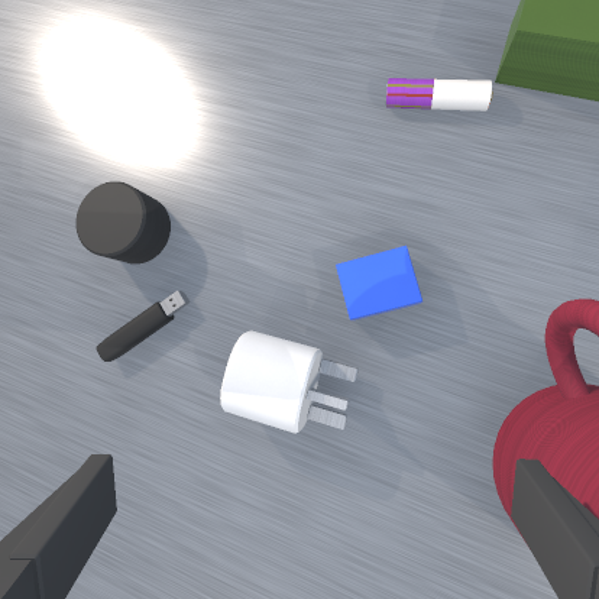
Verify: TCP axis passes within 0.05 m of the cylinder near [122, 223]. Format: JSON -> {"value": false}
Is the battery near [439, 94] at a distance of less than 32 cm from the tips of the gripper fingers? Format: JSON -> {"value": true}
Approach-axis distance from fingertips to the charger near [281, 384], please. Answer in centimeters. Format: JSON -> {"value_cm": 7.4}
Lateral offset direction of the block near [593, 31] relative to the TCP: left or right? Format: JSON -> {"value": "right"}
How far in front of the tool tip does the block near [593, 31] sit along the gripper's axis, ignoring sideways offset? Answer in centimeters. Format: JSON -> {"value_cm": 9.8}
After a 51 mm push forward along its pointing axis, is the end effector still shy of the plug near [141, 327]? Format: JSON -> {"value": true}
